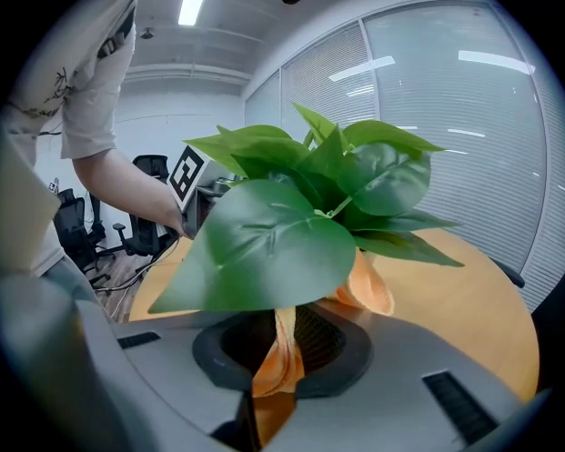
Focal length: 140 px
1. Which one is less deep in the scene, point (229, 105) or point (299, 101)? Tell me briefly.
The nearer one is point (299, 101).
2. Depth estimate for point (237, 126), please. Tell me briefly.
The depth is 7.4 ft.
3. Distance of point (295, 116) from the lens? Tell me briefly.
It's roughly 4.1 ft from the lens.
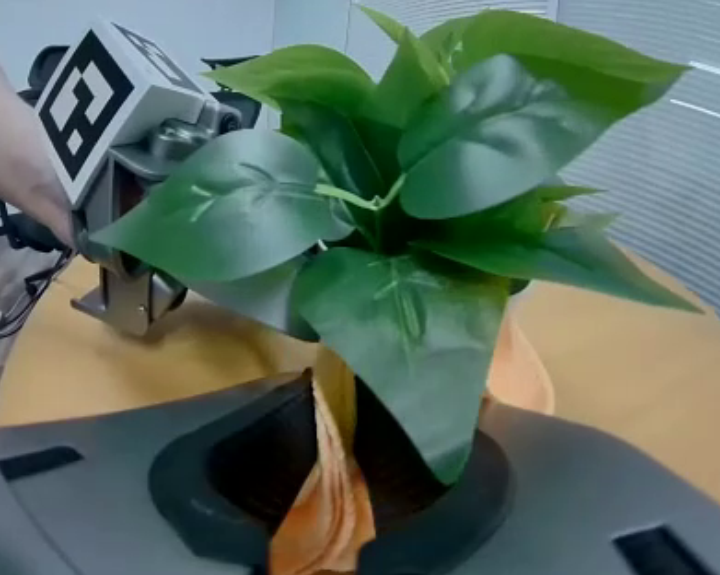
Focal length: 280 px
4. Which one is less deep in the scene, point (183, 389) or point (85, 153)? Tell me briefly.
The nearer one is point (85, 153).
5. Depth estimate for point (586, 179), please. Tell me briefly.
The depth is 2.3 ft.
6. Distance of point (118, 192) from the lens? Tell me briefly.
It's roughly 0.3 ft from the lens.
